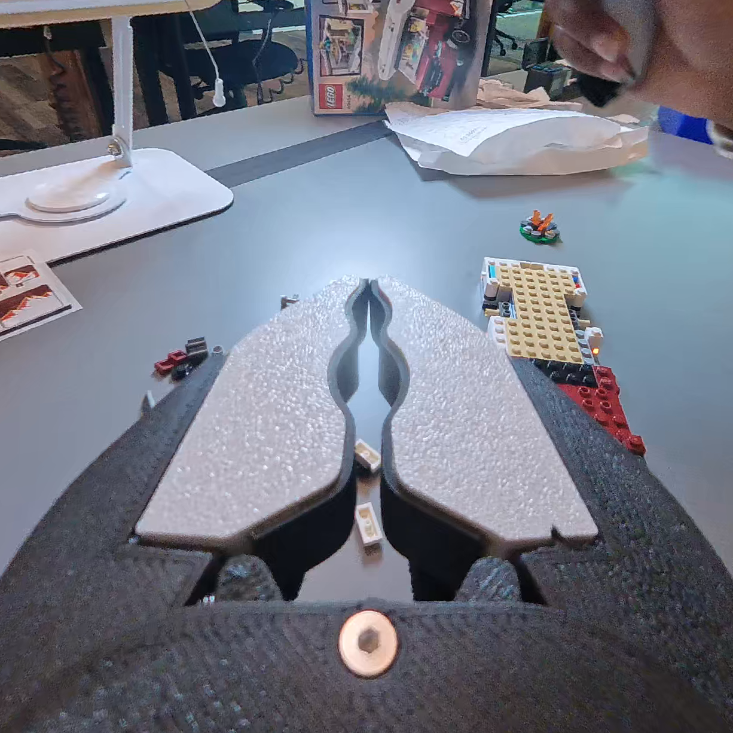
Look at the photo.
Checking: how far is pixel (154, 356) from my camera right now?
Approx. 27.8 cm
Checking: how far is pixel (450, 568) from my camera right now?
Approx. 7.4 cm
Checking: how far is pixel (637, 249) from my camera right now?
Approx. 38.5 cm
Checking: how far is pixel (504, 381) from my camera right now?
Approx. 9.1 cm
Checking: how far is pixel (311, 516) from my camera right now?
Approx. 7.1 cm
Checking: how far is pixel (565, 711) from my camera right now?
Approx. 4.9 cm
